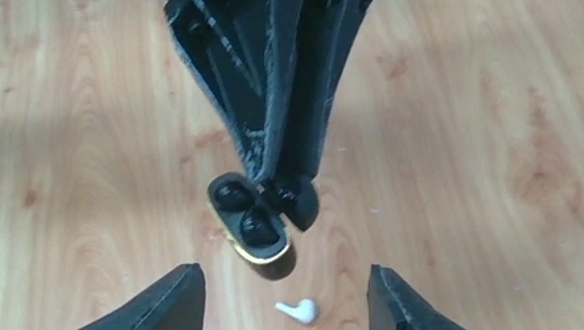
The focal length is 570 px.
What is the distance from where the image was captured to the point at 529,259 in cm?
43.1

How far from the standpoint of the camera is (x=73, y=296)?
1.503 ft

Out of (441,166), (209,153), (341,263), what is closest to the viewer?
(341,263)

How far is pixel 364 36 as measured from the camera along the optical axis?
557mm

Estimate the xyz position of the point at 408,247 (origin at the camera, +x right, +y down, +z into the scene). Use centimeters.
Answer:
(9.4, 6.6, 44.7)

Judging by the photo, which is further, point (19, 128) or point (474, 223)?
point (19, 128)

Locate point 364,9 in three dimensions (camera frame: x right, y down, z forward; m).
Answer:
(0.030, -0.064, 0.242)

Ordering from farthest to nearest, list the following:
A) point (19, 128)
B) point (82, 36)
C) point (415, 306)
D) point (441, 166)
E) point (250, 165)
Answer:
point (82, 36)
point (19, 128)
point (441, 166)
point (250, 165)
point (415, 306)

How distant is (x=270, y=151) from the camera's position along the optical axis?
0.755 feet

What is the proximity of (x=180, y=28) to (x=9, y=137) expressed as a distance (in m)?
0.371

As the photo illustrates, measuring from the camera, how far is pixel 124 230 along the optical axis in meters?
0.482

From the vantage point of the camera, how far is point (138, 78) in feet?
1.848

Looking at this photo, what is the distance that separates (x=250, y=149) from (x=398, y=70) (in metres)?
0.328

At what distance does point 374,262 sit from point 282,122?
0.244m

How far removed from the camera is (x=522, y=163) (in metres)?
0.472

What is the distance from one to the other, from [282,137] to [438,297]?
25.0 centimetres

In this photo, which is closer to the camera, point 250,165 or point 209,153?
point 250,165

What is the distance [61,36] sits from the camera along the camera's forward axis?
60.2cm

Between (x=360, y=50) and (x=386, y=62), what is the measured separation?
0.095ft

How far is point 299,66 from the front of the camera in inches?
9.91

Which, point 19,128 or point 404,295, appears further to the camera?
point 19,128

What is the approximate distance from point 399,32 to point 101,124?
297 millimetres

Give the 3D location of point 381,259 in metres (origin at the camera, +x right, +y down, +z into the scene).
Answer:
(0.071, 0.075, 0.444)
